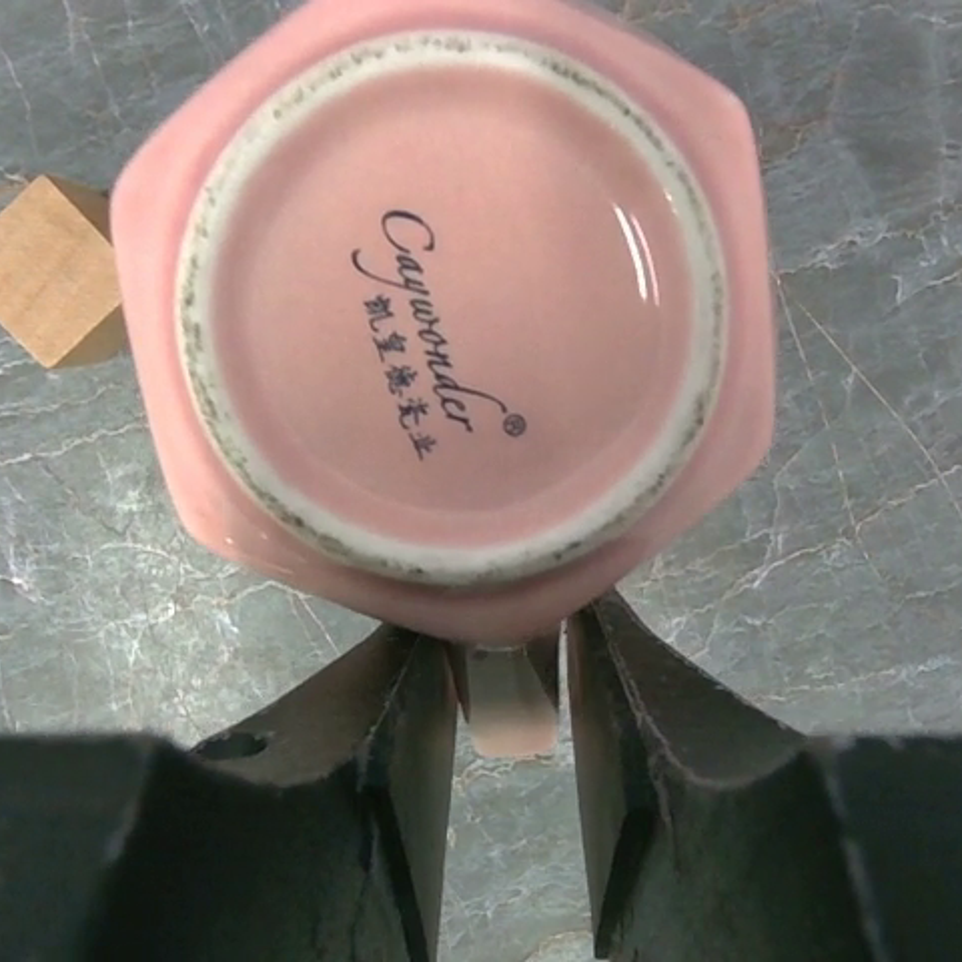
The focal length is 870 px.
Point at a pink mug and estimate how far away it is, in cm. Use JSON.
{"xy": [447, 301], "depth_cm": 8.4}
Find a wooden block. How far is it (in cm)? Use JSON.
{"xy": [39, 271], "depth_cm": 15.2}
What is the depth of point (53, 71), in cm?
16.9
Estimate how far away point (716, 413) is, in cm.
8.9
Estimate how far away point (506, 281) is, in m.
0.085
